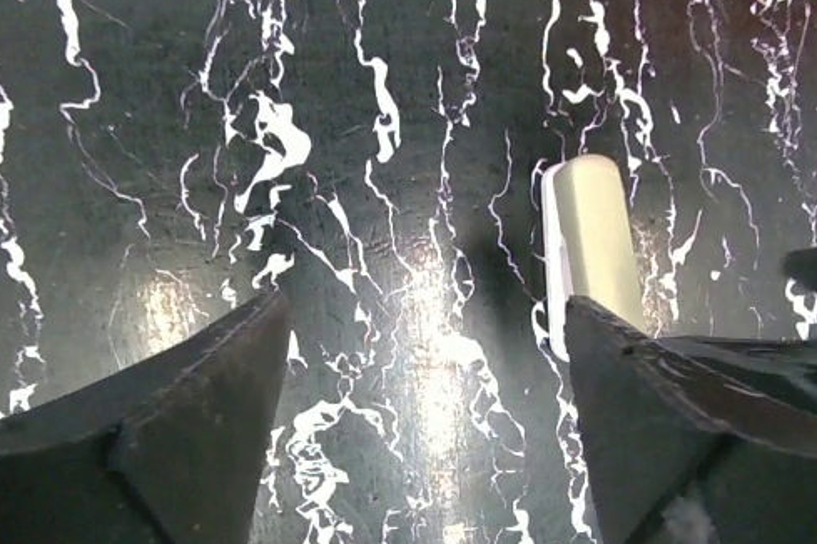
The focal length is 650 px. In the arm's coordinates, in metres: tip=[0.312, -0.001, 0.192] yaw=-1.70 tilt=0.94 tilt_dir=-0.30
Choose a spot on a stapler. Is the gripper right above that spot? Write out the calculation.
Stapler: at (593, 242)
Spot straight below the gripper: (341, 281)
Error right in the image ≈ 0.113 m
Error up in the image ≈ 0.021 m
Image right, in the arm's axes = (cos(yaw), sin(yaw)) = (cos(-1.70), sin(-1.70)) = (-0.129, -0.992)
Image up, in the arm's axes = (-sin(yaw), cos(yaw)) = (0.992, -0.129)
Move = error right × image right + error up × image up = 0.113 × (-0.129, -0.992) + 0.021 × (0.992, -0.129) = (0.006, -0.115) m
New position = tip + move = (0.312, -0.001) + (0.006, -0.115) = (0.318, -0.116) m
Distance to move = √(0.006² + (-0.115)²) = 0.115 m
Lined up (within 0.02 m)? 0.115 ≥ 0.02, so no
